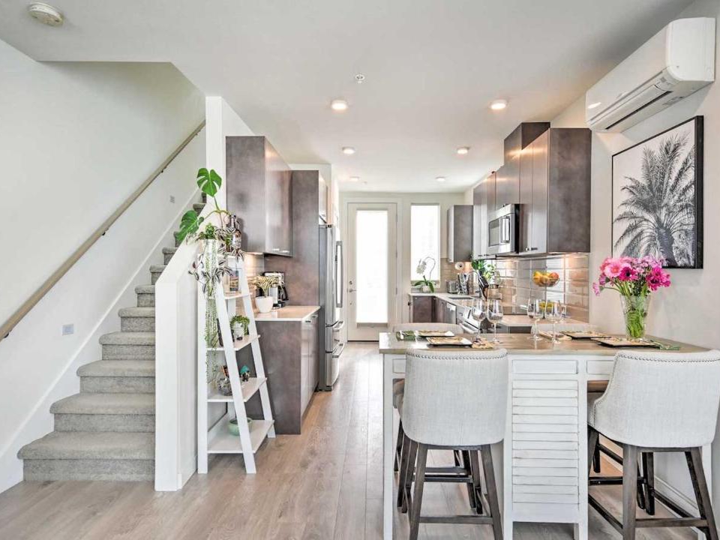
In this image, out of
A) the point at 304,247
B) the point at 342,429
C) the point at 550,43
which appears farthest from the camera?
the point at 304,247

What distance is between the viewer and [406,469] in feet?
7.04

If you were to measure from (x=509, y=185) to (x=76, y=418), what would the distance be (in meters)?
3.91

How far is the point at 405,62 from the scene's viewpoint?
2.76 m

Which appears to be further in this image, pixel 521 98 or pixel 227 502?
pixel 521 98

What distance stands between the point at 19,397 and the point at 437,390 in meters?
2.61

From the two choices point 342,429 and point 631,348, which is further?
point 342,429

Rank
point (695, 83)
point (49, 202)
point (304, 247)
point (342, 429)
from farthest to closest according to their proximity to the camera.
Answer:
point (304, 247)
point (342, 429)
point (49, 202)
point (695, 83)

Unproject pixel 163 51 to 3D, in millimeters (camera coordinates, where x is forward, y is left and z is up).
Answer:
(2655, 1198, 1332)

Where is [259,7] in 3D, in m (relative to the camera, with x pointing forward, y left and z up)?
(2.19, 0.51, 1.32)

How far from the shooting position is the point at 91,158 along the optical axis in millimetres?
3411

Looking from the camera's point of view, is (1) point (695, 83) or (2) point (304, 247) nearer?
(1) point (695, 83)

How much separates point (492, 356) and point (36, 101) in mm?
3226

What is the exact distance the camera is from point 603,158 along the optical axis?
2961mm

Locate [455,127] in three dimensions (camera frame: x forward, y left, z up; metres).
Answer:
(4.02, -0.90, 1.34)

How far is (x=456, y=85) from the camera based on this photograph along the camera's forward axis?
3088 millimetres

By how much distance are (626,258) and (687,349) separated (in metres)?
0.54

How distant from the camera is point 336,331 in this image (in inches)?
192

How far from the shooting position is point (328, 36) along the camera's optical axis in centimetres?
246

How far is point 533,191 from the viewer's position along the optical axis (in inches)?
134

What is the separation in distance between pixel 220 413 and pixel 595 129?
10.9ft

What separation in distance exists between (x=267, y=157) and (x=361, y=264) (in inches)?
166

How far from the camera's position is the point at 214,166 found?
3.28 metres
